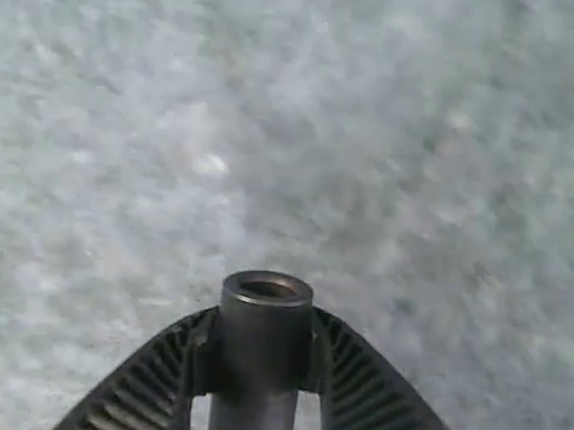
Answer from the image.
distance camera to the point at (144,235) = 14 cm
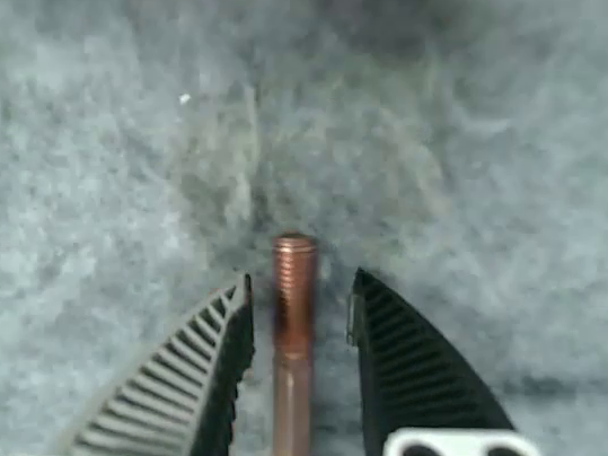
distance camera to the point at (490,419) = 8 cm
